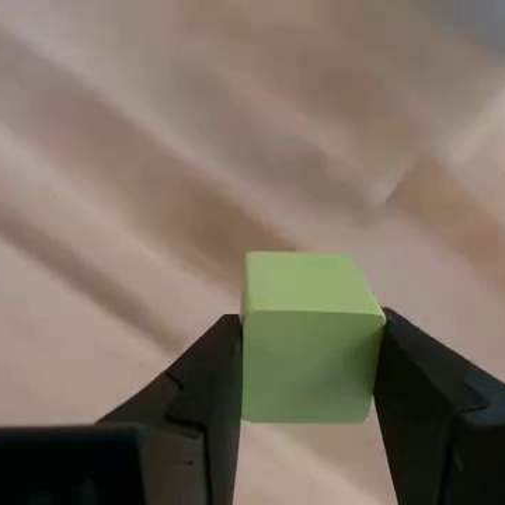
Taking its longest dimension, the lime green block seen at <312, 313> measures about 43 mm.
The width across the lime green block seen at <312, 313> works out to 29 mm.
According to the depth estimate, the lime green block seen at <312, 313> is 92 mm from the camera.
